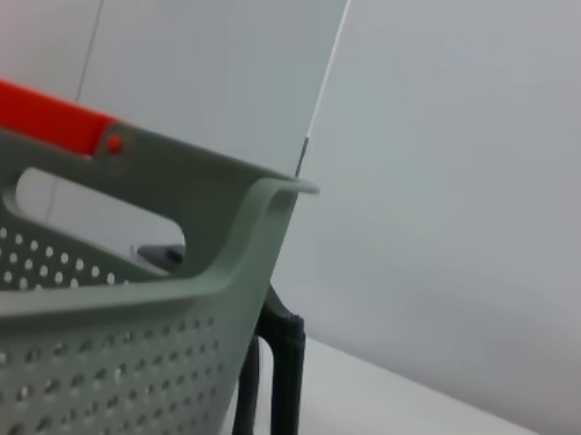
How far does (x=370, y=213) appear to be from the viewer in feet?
2.939

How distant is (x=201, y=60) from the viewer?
0.788 metres

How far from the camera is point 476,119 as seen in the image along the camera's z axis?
2.797ft

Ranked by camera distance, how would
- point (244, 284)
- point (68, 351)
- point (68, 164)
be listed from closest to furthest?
point (68, 351) < point (244, 284) < point (68, 164)

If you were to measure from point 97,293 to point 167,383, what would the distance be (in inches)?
2.80

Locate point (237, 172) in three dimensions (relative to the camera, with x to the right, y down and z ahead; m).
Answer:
(-0.024, -0.020, 0.373)

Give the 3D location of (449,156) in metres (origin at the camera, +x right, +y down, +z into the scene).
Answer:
(0.163, -0.063, 0.863)

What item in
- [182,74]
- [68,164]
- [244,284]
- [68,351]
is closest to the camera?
[68,351]

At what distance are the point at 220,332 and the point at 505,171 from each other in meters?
0.596

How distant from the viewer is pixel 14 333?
0.653ft

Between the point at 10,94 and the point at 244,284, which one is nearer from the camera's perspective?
the point at 244,284

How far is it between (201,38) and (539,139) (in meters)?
0.344

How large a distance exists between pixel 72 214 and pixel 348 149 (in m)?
0.338

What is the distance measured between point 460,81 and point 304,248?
244 millimetres

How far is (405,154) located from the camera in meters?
0.881

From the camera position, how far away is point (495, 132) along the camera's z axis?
2.772ft

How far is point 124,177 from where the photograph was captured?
40.5 centimetres

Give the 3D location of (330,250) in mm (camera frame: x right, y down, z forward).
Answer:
(44, 36, 914)

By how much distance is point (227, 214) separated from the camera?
374 mm

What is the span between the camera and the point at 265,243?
0.995ft

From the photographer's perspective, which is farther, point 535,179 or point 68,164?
point 535,179

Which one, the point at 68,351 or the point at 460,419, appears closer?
the point at 68,351

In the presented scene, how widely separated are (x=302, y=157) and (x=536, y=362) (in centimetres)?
32.5
